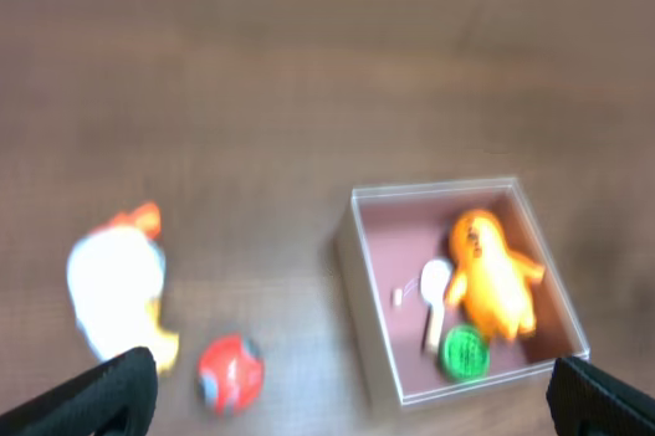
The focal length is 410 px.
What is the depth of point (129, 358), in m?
0.085
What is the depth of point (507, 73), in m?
0.683
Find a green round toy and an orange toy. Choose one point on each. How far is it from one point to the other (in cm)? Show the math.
Green round toy: pixel (465, 358), depth ~ 41.0 cm
Orange toy: pixel (495, 271), depth ~ 42.2 cm
Gap in the image plane ~ 9.4 cm
Depth gap = 42.2 - 41.0 = 1.2 cm
Total distance = sqrt(gap in the image plane**2 + depth gap**2) = sqrt(9.4**2 + 1.2**2) = 9.5 cm
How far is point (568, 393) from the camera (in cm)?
8.7
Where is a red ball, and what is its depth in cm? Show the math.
Pixel: (230, 364)
Edge pixels: (222, 338), (241, 410)
Apparent size = sqrt((241 - 222)**2 + (410 - 338)**2) = 74 px
True size ~ 6.1 cm
Depth = focal length * true size / apparent size = 410 * 6.1 / 74 = 33.8 cm
